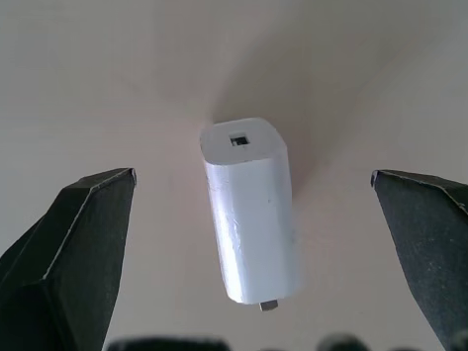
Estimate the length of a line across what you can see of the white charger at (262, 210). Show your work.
True size ~ 2.2 cm
Edges: (213, 218), (291, 206)
Size in the image = sqrt((291 - 213)**2 + (218 - 206)**2) = 79 px
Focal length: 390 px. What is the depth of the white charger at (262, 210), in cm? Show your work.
Depth = focal length * true size / size in the image = 390 * 2.2 / 79 = 10.9 cm
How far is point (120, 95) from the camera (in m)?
0.125
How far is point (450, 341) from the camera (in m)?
0.074
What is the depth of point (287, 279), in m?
0.114
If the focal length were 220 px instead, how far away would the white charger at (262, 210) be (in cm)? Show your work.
Depth = focal length * true size / size in the image = 220 * 2.2 / 79 = 6.1 cm
